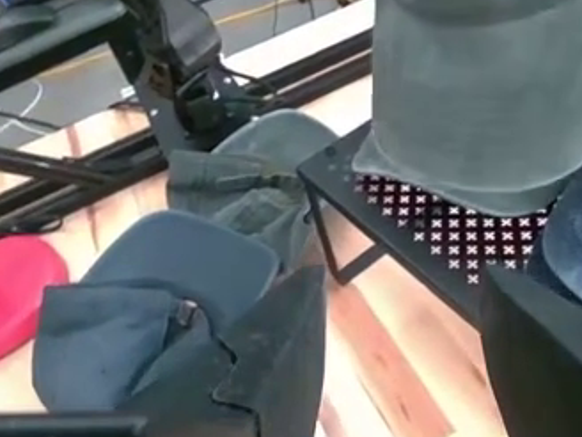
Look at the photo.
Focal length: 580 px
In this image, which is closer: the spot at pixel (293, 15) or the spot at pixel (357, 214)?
spot at pixel (357, 214)

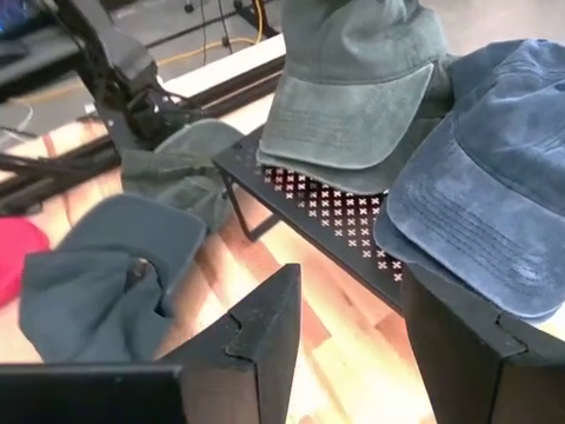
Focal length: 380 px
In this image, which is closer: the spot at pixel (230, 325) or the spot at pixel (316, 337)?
spot at pixel (230, 325)

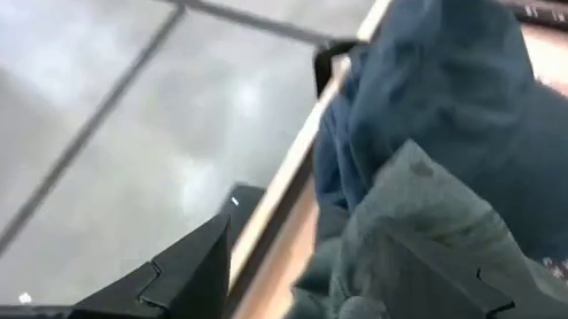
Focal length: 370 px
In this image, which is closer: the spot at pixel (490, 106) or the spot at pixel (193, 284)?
spot at pixel (193, 284)

